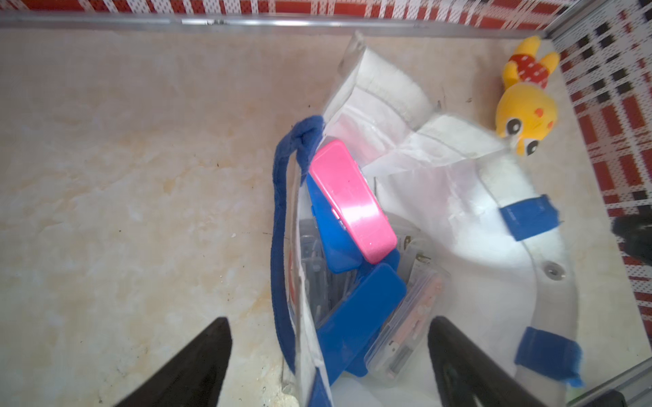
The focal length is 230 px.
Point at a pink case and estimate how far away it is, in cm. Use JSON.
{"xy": [336, 174], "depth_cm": 27.2}
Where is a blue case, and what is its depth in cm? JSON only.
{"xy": [345, 334], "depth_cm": 27.1}
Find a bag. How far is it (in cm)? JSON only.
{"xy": [449, 182], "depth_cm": 24.0}
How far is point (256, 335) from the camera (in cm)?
32.4
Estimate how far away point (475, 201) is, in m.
0.220
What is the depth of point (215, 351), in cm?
8.2
